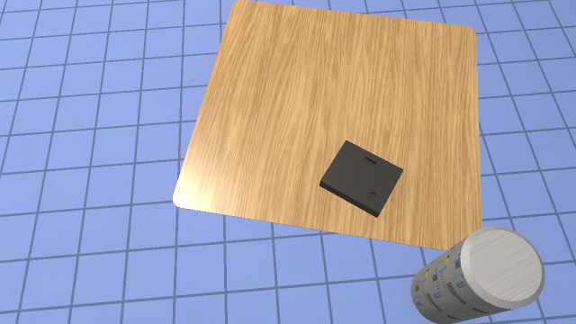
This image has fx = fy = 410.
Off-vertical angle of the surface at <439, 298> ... 0 deg
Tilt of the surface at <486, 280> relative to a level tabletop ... 0 deg
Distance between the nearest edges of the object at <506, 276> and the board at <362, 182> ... 6.3 cm
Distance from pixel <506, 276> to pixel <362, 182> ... 17.7 cm
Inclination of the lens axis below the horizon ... 64 deg
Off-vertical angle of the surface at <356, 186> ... 90 deg
